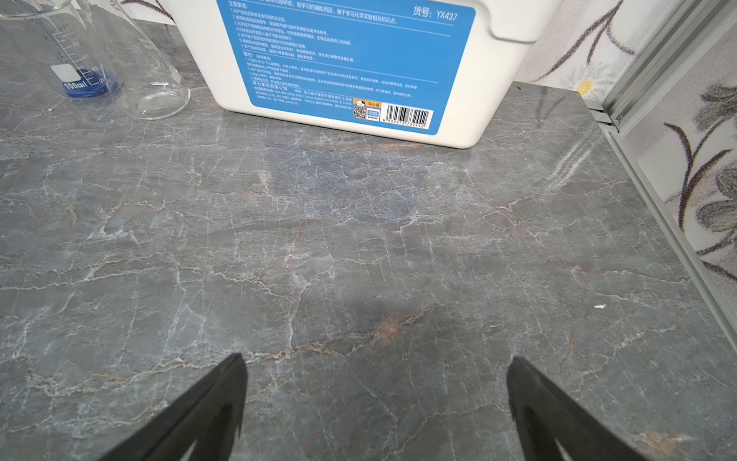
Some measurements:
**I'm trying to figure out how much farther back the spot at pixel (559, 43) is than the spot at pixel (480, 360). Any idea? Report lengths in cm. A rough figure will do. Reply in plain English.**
About 20 cm.

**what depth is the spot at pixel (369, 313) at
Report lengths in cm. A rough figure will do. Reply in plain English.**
The spot at pixel (369, 313) sits about 17 cm away.

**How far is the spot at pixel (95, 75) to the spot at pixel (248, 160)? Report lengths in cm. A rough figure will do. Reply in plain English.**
Roughly 18 cm.

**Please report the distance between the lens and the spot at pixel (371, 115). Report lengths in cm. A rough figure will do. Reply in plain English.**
Somewhere near 24 cm.

